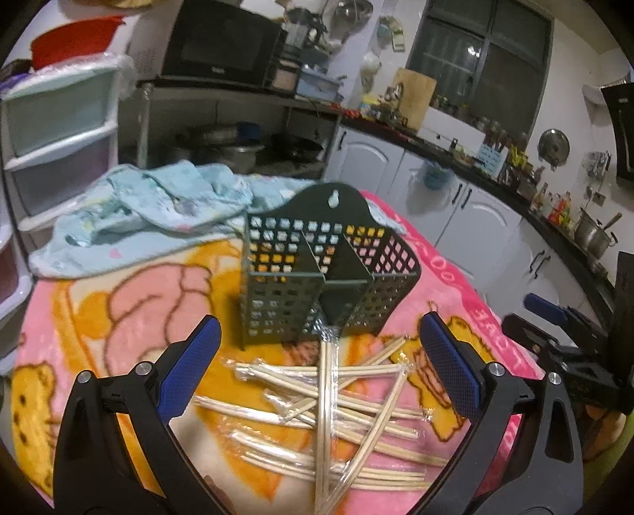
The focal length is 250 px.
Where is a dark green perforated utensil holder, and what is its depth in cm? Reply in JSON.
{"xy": [289, 281], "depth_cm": 19.3}
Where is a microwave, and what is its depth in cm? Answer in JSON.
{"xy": [230, 56], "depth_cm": 50.6}
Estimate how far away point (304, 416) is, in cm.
18.4
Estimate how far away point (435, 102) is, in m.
1.46
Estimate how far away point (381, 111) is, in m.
1.54
